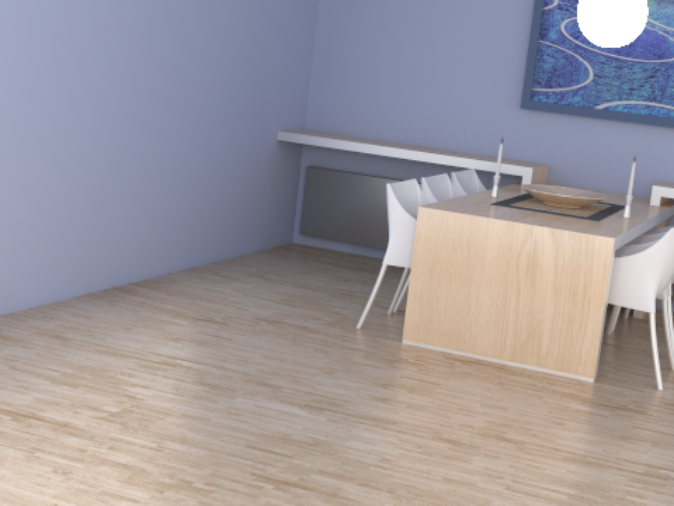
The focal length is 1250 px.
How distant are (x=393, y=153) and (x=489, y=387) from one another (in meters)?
2.89

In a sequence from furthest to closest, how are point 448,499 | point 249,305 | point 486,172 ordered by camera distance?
point 486,172
point 249,305
point 448,499

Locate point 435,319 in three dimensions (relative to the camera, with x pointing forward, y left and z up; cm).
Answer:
(638, -51, -34)

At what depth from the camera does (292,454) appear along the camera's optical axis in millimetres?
4551

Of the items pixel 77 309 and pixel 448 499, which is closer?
pixel 448 499

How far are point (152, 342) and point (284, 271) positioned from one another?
2221 mm

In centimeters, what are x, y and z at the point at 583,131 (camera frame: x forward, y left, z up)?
(832, -165, 81)

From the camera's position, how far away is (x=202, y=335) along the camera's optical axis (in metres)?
6.15

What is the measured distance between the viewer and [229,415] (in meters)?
4.93

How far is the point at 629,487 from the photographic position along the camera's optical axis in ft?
15.1

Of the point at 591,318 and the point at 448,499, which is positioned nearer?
the point at 448,499

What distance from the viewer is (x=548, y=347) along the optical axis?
6.17m

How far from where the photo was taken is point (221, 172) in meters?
7.98

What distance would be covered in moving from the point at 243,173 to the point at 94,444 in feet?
13.3

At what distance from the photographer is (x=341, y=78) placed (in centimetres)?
893

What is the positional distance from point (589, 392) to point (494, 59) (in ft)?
10.7

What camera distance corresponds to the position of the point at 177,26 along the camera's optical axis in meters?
7.18

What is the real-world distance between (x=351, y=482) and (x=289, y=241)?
4.95m

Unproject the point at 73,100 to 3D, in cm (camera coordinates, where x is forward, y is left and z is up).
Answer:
(635, 135, 78)

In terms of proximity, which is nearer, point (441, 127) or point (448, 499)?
point (448, 499)

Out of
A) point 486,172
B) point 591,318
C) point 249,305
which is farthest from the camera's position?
point 486,172

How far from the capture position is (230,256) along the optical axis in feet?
27.3

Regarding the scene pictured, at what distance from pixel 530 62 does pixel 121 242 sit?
10.1ft
